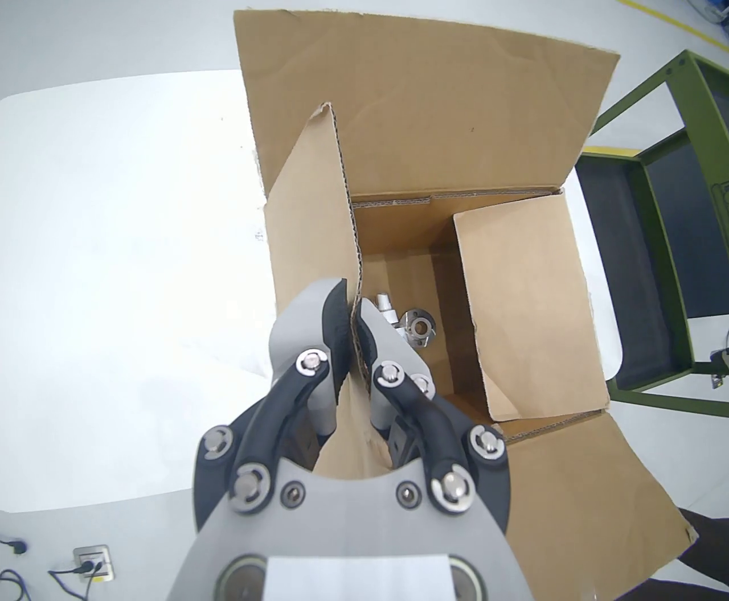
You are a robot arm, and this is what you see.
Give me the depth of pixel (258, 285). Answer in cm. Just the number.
37.2
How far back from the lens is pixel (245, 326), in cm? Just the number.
36.0
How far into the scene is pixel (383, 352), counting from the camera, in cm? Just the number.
10.0
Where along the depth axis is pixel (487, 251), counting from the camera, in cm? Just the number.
28.4
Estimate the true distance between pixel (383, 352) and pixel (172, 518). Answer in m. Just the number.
1.096
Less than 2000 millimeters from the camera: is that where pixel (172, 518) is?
Yes
